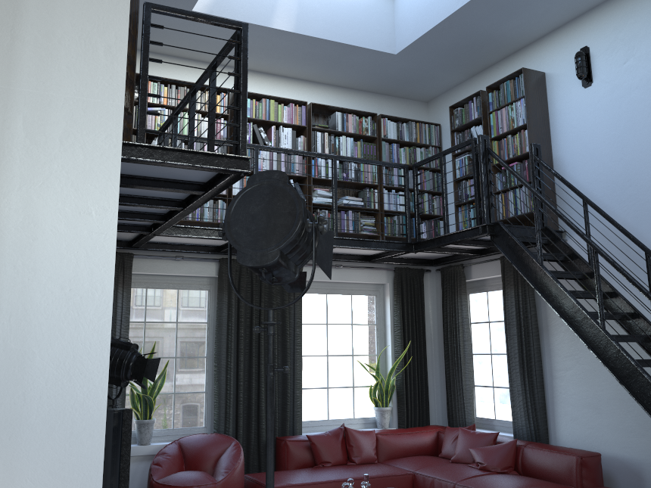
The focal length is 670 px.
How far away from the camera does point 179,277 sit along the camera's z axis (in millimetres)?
6856

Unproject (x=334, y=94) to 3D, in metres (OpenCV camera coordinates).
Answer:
(0.10, -1.77, 7.86)

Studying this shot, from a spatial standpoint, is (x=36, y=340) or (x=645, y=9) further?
(x=645, y=9)

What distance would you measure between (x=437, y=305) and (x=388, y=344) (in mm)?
803

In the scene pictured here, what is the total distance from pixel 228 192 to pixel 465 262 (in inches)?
109

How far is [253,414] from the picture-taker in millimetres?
6729

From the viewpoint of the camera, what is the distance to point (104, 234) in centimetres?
196

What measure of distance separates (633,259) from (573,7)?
7.79 feet

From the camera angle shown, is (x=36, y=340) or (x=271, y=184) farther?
(x=271, y=184)

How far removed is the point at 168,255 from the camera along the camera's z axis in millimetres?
6705

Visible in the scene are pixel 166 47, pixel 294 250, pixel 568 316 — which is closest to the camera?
pixel 294 250

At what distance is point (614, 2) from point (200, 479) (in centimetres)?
548

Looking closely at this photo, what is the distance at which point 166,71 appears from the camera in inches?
274

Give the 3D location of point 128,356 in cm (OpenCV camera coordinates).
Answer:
(-162, 93, 558)

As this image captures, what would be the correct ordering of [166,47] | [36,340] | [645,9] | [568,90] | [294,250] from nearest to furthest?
[36,340] → [294,250] → [645,9] → [568,90] → [166,47]

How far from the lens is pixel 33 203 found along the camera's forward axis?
1886 millimetres

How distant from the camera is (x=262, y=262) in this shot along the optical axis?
2341 mm

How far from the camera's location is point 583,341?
499cm

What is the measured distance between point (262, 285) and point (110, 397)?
6.47 feet

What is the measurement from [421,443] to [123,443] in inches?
198

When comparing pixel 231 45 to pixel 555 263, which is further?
pixel 555 263

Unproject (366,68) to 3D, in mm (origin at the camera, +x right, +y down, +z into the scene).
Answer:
(461, -1963, 7398)

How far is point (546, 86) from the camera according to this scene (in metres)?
6.61
